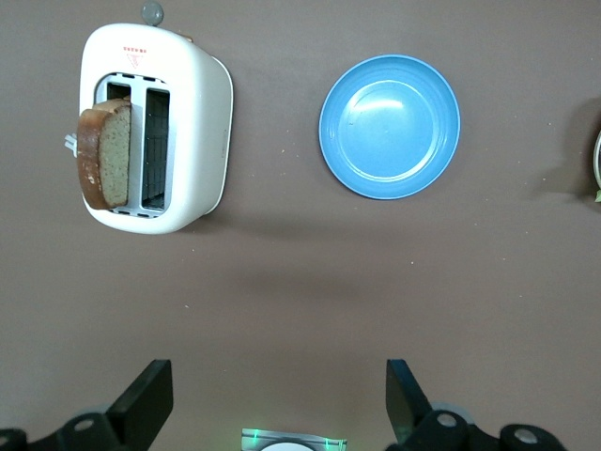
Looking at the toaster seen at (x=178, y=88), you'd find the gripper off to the right in this shot.
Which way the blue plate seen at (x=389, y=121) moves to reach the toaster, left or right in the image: left.
